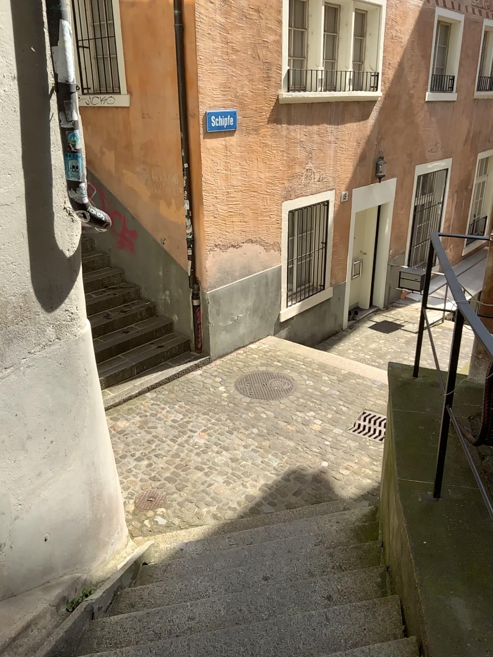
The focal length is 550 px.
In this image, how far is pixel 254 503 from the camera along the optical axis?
4.40 meters

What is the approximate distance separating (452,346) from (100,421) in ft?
5.85

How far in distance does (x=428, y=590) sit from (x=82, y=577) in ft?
5.85

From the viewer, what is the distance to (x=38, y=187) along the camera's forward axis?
2131 millimetres

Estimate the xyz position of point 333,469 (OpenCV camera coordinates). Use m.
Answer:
(0.78, 1.29, 4.94)

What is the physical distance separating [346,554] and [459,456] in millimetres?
825

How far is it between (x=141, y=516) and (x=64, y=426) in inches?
75.2

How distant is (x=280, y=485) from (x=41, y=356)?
2.95 m

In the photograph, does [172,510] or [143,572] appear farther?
[172,510]

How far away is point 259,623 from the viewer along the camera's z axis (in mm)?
2293

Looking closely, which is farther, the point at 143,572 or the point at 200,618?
the point at 143,572

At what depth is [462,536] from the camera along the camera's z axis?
2186 millimetres

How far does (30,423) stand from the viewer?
2355mm

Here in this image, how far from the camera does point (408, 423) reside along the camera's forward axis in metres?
2.93

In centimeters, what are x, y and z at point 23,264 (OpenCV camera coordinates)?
(-88, -24, 215)

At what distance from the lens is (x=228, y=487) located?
4770 millimetres

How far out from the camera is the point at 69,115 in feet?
6.96

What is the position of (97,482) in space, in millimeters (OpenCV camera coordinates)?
(-787, 819, 2873)

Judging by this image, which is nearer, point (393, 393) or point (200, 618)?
point (200, 618)

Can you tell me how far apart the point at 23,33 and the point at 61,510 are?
80.3 inches

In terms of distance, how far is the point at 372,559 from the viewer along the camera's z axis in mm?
2855

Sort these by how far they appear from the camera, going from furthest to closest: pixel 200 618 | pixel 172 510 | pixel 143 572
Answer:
1. pixel 172 510
2. pixel 143 572
3. pixel 200 618

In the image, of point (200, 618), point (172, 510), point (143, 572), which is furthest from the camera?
point (172, 510)
